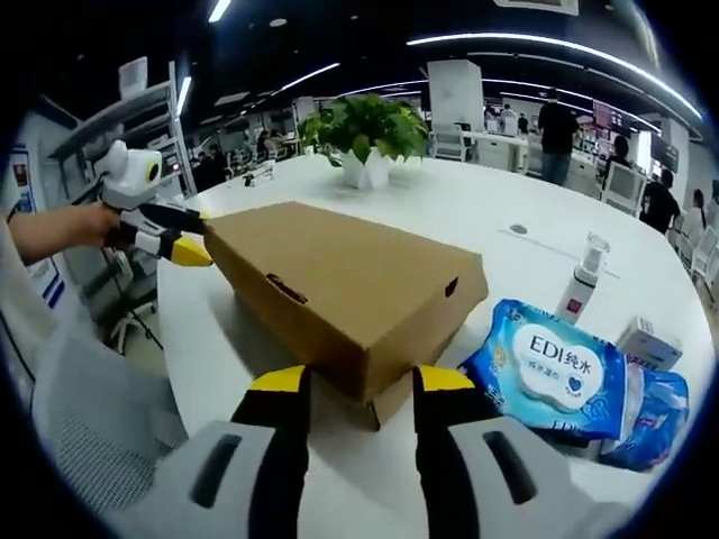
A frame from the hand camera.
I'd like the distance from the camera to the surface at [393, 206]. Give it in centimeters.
Approximately 54.5 cm
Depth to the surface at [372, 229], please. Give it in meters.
Approximately 0.204 m
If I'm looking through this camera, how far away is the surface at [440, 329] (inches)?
Approximately 5.2 in
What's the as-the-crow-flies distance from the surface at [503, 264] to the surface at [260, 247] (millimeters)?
Approximately 333 mm
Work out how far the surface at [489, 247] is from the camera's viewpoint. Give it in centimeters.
Approximately 35.8 cm
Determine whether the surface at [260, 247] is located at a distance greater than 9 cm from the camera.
Yes
